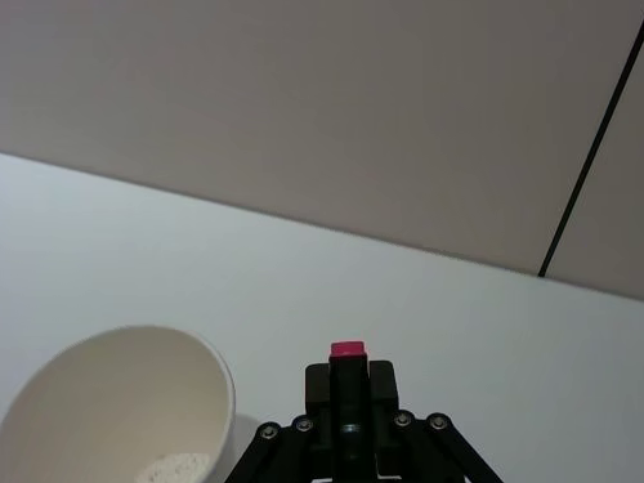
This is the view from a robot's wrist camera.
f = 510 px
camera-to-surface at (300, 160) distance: 45.3 centimetres.
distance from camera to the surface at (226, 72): 42.3 centimetres.
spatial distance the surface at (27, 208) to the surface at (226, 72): 22.5 centimetres.
